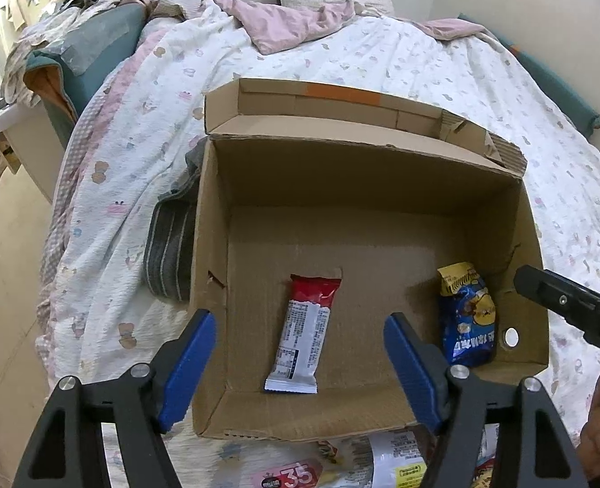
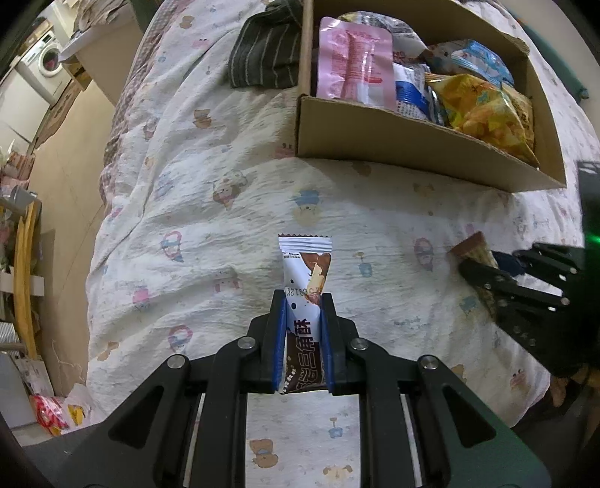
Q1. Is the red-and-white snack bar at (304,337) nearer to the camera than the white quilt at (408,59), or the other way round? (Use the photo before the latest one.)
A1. The red-and-white snack bar

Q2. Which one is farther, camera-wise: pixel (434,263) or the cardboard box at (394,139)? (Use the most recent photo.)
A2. Pixel (434,263)

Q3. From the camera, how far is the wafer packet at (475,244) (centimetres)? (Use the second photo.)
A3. About 15 cm

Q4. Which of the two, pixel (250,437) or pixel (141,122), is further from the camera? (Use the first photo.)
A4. Pixel (141,122)

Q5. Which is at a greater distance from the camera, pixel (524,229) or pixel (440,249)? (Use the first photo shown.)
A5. Pixel (440,249)

